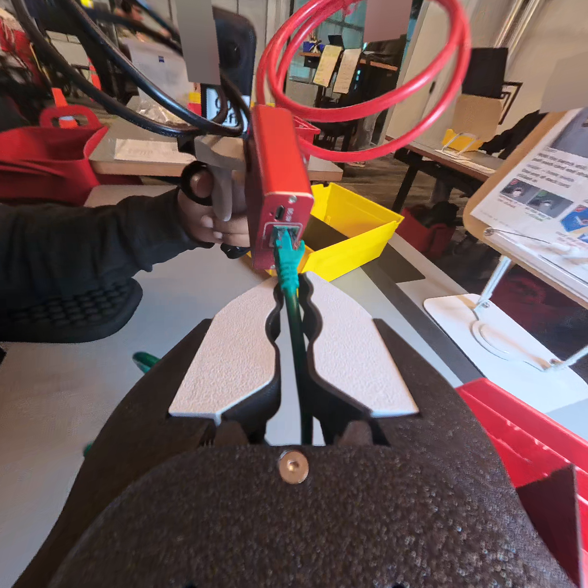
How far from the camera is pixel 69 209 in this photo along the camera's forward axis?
0.30 metres

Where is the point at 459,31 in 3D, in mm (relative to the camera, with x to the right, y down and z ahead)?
(80, -127, 119)

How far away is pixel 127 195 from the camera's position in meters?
0.62

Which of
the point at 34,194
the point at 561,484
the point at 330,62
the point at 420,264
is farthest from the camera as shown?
the point at 330,62

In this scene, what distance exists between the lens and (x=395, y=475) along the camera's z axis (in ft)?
0.16

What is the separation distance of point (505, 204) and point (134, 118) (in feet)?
1.51

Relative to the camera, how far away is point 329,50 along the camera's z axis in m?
2.48

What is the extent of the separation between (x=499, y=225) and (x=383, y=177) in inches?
154.57

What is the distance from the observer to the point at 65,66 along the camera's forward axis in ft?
0.35

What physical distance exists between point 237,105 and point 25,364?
1.204 feet

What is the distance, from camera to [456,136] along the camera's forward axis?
178.0 cm

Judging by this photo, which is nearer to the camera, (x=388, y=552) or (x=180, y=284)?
(x=388, y=552)

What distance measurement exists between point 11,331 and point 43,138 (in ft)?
3.09

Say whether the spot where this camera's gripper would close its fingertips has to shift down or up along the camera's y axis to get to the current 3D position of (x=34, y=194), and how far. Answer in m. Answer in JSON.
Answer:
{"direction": "up", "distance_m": 0.251}

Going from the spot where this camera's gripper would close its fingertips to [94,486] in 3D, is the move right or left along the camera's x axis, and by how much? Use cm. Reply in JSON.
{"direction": "left", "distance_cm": 4.0}

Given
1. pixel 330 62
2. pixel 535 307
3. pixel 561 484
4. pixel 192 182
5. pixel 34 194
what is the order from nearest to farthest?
pixel 192 182
pixel 561 484
pixel 34 194
pixel 535 307
pixel 330 62

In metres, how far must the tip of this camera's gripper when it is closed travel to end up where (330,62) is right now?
3.30

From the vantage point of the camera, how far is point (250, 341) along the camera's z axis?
0.278 ft

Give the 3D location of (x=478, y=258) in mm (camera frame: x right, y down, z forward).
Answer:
(1531, -292, 2051)

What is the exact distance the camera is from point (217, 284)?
0.43 meters

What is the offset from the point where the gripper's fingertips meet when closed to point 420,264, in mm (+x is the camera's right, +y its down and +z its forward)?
(302, -63, 444)

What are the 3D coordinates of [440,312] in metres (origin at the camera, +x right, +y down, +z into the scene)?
(0.273, 0.035, 0.460)

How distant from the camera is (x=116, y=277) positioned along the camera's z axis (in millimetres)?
324

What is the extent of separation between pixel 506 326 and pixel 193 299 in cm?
55.6

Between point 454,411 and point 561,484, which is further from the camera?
point 561,484

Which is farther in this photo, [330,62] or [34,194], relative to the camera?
[330,62]

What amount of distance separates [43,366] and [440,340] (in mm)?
552
